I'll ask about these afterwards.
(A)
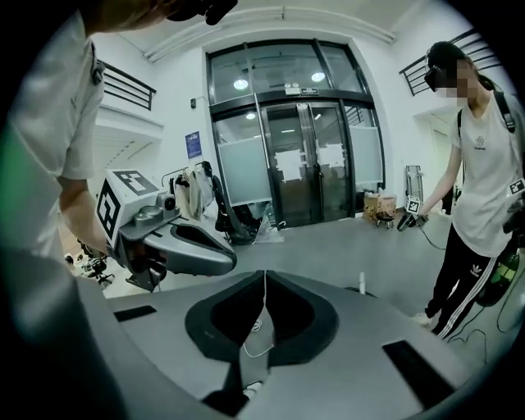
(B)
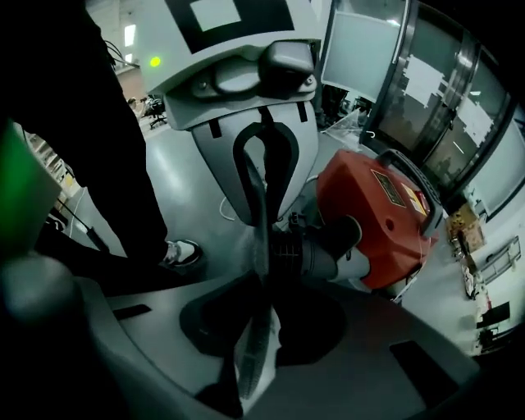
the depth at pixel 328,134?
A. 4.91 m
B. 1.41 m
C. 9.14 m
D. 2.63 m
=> B. 1.41 m
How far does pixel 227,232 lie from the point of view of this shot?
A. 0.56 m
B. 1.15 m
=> A. 0.56 m
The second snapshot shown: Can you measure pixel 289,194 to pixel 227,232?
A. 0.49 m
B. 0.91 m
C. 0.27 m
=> A. 0.49 m
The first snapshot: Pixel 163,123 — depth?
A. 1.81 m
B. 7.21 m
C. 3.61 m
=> A. 1.81 m
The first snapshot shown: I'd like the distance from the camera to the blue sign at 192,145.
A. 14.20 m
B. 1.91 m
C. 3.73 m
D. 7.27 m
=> B. 1.91 m
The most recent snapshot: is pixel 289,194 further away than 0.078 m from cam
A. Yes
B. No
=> A. Yes
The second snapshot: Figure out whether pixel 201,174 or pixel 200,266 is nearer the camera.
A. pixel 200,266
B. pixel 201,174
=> A. pixel 200,266
